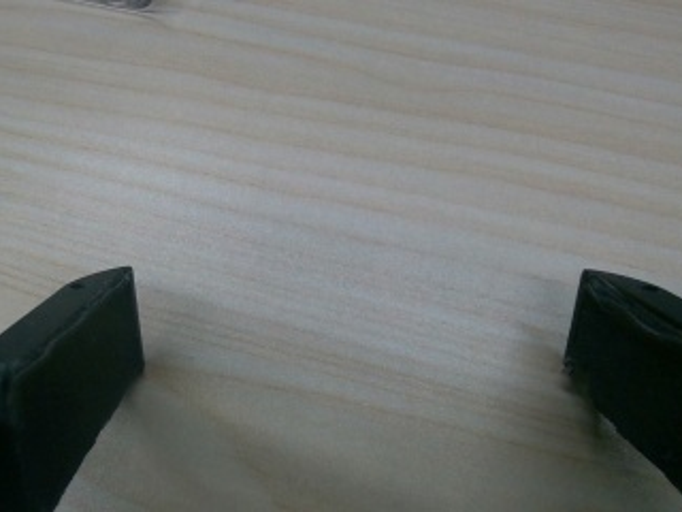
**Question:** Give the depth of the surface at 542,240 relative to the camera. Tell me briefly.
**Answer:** Its depth is about 11.7 cm.

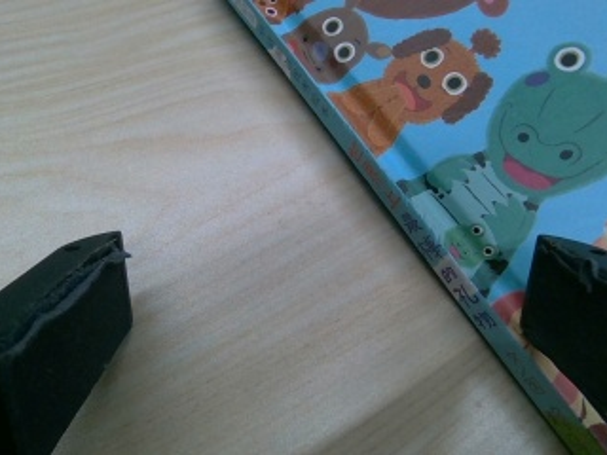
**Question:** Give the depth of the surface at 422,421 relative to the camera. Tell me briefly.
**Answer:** Its depth is about 9.4 cm.

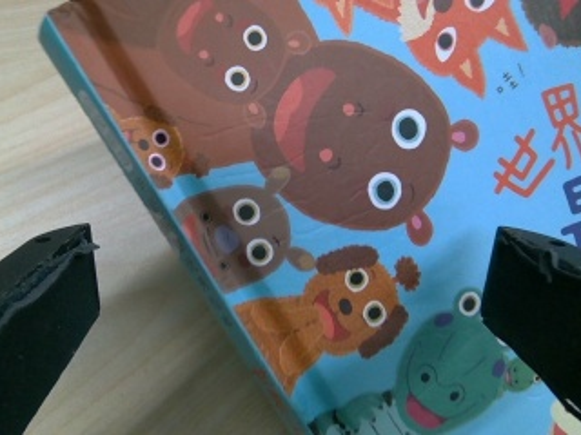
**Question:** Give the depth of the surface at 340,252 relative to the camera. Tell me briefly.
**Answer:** Its depth is about 9.9 cm.

